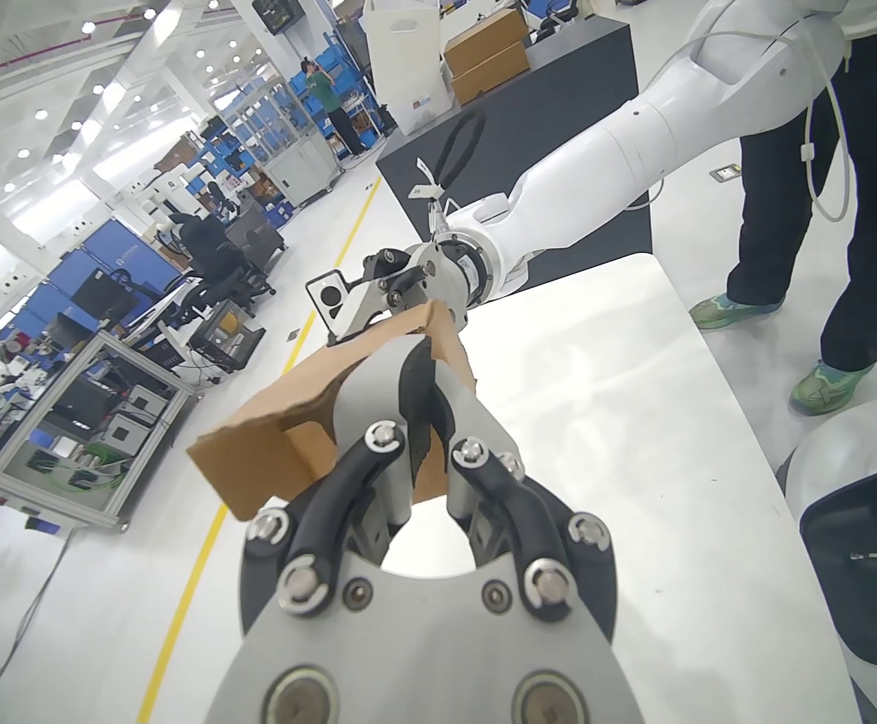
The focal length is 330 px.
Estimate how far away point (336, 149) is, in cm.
595.3
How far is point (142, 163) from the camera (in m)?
5.75
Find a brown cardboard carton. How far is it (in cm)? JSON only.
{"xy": [503, 29], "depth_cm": 77.4}
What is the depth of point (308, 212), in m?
5.20
